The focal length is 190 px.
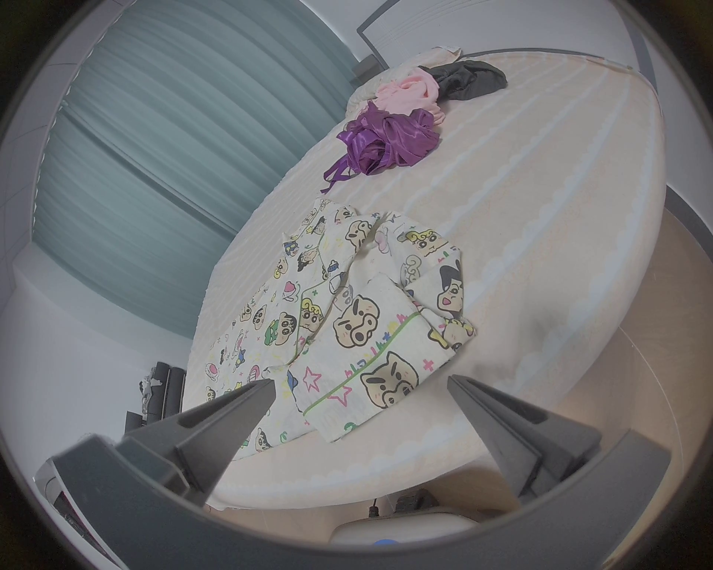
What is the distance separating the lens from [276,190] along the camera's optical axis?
1023 millimetres

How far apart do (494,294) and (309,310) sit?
0.711 feet

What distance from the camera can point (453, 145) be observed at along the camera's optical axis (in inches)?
9.94

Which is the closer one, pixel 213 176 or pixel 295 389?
pixel 295 389

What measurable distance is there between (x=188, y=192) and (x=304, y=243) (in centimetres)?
154.8

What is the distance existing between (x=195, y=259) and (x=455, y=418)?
6.781 ft

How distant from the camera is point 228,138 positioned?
3.332 ft

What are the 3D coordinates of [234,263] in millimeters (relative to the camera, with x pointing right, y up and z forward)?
(-573, 103, 810)

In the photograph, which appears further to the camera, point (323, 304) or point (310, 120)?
point (310, 120)

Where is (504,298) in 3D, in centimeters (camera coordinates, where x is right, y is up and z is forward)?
(12.1, -1.1, 13.2)

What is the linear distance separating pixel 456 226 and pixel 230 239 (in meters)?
1.80

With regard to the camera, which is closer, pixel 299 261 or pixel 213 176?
pixel 299 261

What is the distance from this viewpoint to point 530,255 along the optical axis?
0.13m

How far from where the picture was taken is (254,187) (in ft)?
4.32

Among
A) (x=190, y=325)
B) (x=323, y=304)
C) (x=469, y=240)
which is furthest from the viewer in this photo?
(x=190, y=325)

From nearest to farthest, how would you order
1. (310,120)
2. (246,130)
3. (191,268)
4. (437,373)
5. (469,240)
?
(437,373) < (469,240) < (246,130) < (310,120) < (191,268)

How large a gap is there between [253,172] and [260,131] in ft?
1.02

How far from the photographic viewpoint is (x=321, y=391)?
6.37 inches

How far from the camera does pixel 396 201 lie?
0.897 ft

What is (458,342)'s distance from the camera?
126 millimetres

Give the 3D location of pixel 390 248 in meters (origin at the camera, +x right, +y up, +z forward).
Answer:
(0.042, 0.044, 0.229)

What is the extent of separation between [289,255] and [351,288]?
21.2cm

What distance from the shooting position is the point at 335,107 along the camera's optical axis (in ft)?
3.78
